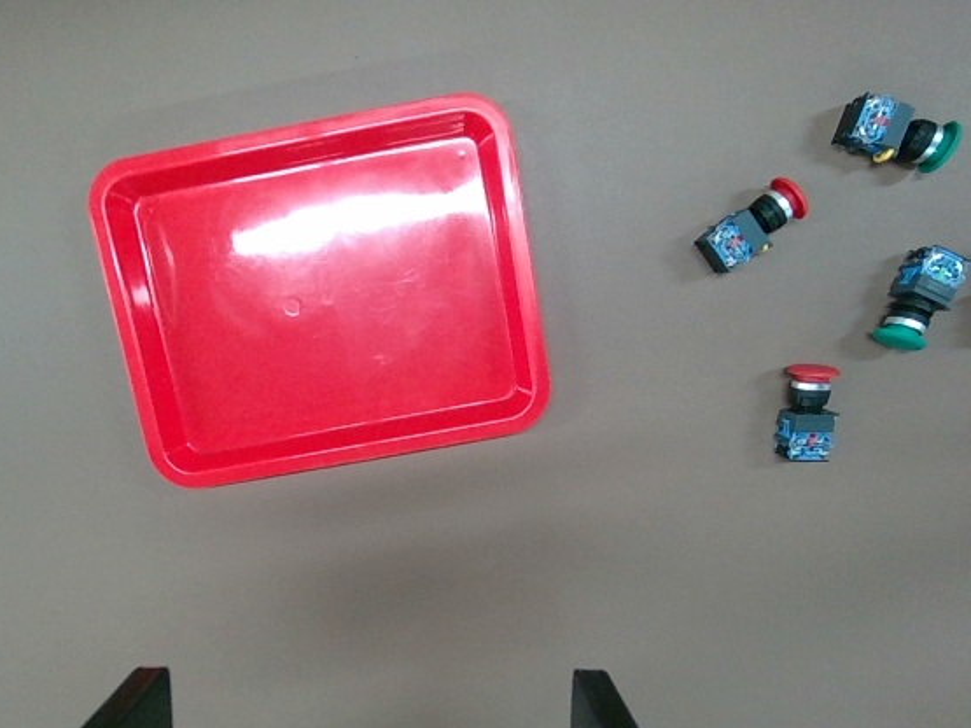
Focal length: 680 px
> is the gripper right of the red tray @ (324, 284)
Write 1 for yes and 0 for no.
1
> What is the projected distance from the fingertips to the red tray @ (324, 284) along the approach direction (millimetres)? A rough figure will do.
406
